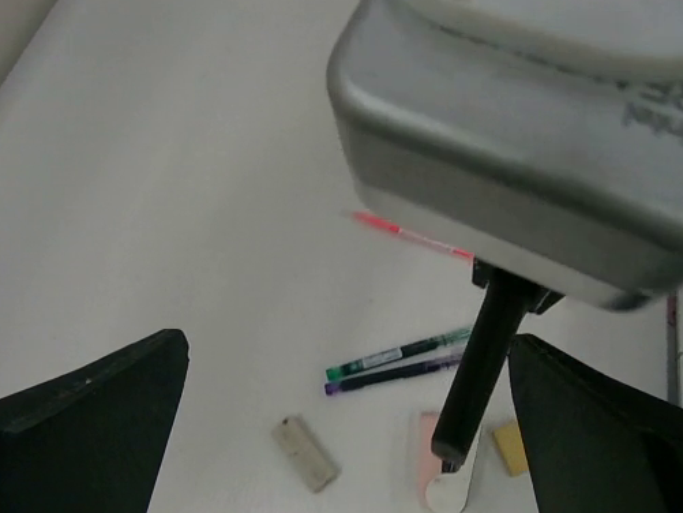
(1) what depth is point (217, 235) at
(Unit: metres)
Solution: 0.477
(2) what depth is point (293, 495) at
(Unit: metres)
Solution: 0.363
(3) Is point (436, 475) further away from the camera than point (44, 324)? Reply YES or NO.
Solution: NO.
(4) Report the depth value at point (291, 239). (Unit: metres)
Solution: 0.463
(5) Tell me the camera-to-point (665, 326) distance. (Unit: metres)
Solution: 0.374
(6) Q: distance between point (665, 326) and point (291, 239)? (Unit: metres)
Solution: 0.301
